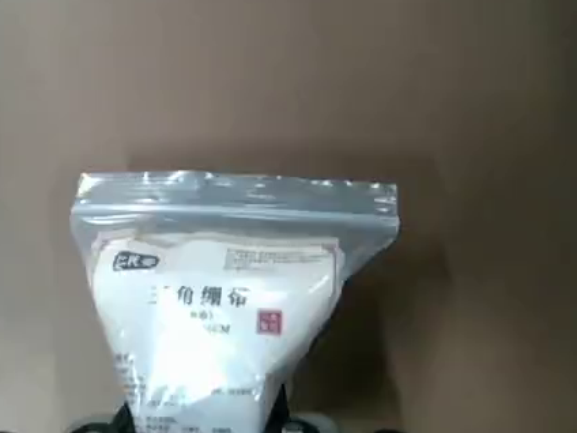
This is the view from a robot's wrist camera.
**Measure the straight-line distance from the spot at pixel (455, 230) to the spot at pixel (219, 422).
1) 62 mm
2) 100 mm**
2) 100 mm

**What depth does the camera see the gauze at (218, 307) at?
1) 115 mm
2) 178 mm**
1) 115 mm

**Estimate how far from the lens the spot at pixel (455, 230) is.
1) 44 mm
2) 174 mm
3) 22 mm
4) 88 mm**
2) 174 mm

**Which of the spot at pixel (72, 407) and the spot at pixel (219, 422) is the camera farther from?
1) the spot at pixel (72, 407)
2) the spot at pixel (219, 422)**
1) the spot at pixel (72, 407)

**need distance the gauze at (218, 307) to the spot at pixel (549, 59)
1) 190 mm
2) 133 mm**
2) 133 mm

**Tell me the distance between the camera and the spot at pixel (549, 59).
1) 80 mm
2) 172 mm
3) 372 mm
4) 804 mm**
2) 172 mm

**is the spot at pixel (406, 237) behind the spot at pixel (295, 330) depth-wise
1) No
2) Yes**
2) Yes

